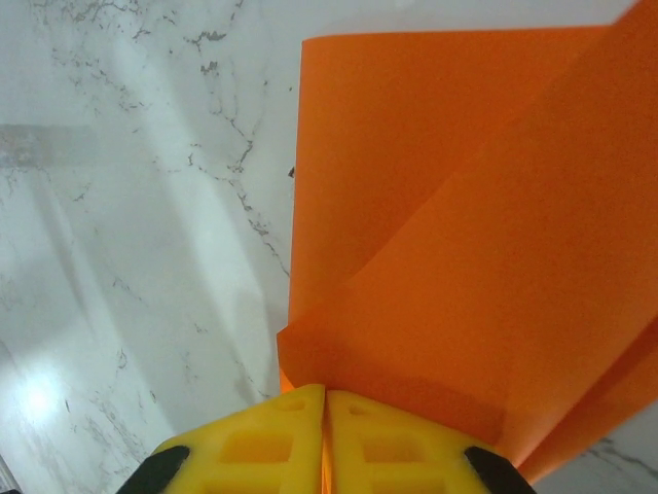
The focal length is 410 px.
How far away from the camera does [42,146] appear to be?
0.184 meters

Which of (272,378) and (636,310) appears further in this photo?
(272,378)

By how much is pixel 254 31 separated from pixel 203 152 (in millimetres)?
34

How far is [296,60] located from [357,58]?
0.018m

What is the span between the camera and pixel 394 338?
7.2 cm

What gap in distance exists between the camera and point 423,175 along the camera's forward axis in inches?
2.53

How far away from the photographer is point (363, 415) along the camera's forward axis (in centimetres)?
7.5

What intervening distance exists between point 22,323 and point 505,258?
33.9 cm

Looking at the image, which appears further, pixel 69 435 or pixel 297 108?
pixel 69 435

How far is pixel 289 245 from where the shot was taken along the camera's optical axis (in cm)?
9.2

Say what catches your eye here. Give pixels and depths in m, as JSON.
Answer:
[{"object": "orange paper", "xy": [463, 226], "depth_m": 0.060}]

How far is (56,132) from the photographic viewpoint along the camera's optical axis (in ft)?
0.559

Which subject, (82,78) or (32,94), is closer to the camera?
(82,78)

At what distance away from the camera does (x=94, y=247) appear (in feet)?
0.552

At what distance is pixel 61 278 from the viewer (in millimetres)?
206

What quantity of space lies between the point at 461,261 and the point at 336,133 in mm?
31

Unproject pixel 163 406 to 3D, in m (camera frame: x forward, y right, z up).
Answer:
(0.154, -0.063, -0.060)

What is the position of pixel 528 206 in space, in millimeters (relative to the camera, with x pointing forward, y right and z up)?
(54, 27, 6)
